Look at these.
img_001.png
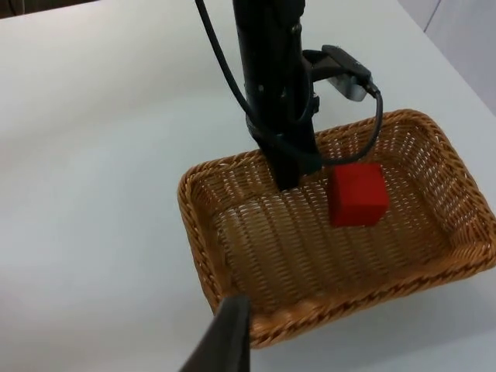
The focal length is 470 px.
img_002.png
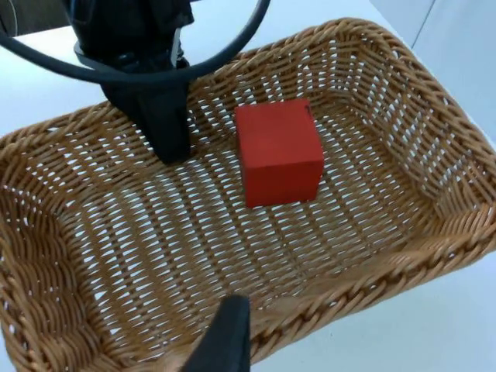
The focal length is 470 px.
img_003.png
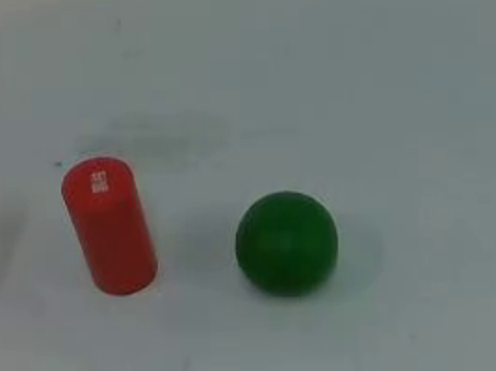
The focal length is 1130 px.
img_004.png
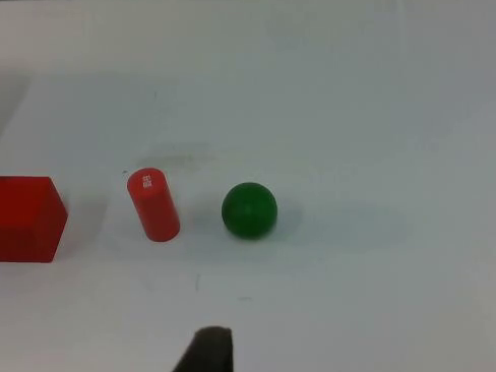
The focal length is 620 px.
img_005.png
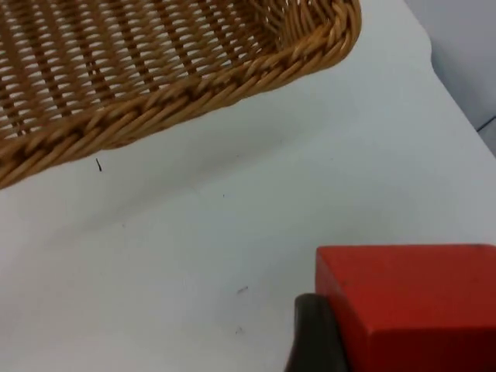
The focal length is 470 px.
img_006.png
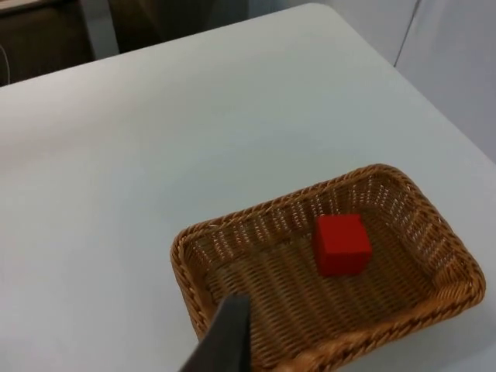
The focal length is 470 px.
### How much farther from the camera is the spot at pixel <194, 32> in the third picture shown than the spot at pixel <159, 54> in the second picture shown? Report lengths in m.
0.320 metres

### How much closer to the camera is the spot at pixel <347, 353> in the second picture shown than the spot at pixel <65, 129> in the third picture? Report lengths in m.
0.080 metres

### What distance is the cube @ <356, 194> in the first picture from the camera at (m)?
around 0.473 metres

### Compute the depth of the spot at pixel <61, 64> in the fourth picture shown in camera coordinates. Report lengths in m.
around 0.661 metres

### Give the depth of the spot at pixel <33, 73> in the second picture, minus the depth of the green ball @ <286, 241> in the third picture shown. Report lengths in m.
0.182 metres

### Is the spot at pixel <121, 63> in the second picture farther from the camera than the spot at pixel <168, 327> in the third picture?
no

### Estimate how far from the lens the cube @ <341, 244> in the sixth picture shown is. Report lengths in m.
around 0.494 metres

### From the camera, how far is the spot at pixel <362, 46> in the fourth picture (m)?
around 0.637 metres

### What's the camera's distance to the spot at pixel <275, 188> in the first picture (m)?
around 0.524 metres

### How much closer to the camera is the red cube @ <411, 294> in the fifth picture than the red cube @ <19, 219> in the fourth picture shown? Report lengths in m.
0.366 metres

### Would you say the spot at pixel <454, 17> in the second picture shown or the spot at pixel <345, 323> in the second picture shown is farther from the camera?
the spot at pixel <454, 17> in the second picture shown

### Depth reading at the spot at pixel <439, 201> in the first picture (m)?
around 0.519 metres

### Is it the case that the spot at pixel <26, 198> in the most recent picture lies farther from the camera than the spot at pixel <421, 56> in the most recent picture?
no

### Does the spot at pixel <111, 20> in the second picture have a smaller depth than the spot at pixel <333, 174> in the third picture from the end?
yes

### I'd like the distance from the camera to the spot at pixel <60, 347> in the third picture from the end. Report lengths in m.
around 0.437 metres

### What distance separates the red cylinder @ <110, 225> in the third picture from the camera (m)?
around 0.456 metres

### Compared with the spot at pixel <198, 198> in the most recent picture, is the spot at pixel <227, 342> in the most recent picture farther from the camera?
no

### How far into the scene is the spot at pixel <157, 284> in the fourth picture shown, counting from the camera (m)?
around 0.465 metres

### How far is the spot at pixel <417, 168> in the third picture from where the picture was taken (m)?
around 0.526 metres

